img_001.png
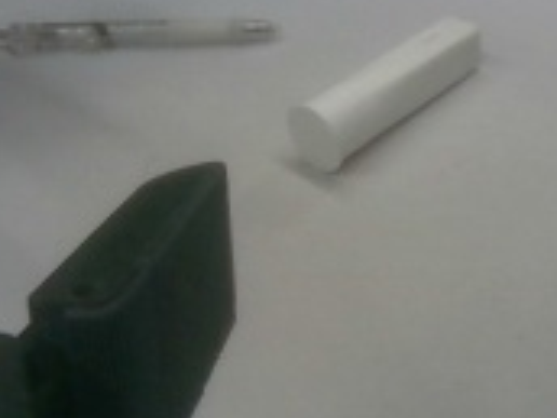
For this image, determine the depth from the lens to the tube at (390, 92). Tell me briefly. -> The depth is 10.1 inches.
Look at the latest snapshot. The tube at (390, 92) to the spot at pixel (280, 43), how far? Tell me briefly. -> Around 3.8 inches, point to point.
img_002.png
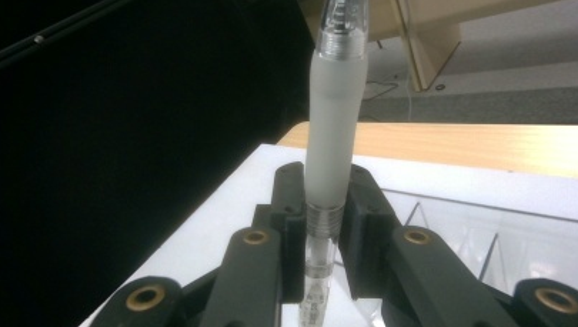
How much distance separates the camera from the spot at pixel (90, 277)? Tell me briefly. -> Maybe 38.8 inches.
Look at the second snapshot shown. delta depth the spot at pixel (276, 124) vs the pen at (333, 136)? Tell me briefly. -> The spot at pixel (276, 124) is 51.7 inches farther back.
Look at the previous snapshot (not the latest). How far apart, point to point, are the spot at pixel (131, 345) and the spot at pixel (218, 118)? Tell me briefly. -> They're about 9.1 inches apart.
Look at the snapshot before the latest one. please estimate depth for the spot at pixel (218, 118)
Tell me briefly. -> Around 11.7 inches.
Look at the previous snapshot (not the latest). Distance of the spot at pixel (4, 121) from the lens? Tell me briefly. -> The spot at pixel (4, 121) sits about 12.7 inches away.
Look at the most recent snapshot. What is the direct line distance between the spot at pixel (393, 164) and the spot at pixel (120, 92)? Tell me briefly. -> It's about 37.1 inches.
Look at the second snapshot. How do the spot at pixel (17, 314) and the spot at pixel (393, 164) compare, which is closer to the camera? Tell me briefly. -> The spot at pixel (393, 164).
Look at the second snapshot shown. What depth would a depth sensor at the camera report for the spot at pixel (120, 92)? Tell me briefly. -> About 39.3 inches.
